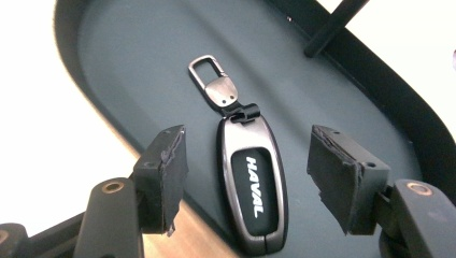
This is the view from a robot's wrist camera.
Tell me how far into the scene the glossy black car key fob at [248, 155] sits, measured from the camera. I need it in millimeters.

Around 151 millimeters.

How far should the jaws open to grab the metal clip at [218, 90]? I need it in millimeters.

Around 21 millimeters.

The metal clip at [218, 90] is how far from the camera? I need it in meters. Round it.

Around 0.17 meters.

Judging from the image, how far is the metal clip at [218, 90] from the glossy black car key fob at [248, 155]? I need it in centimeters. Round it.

Around 5 centimeters.

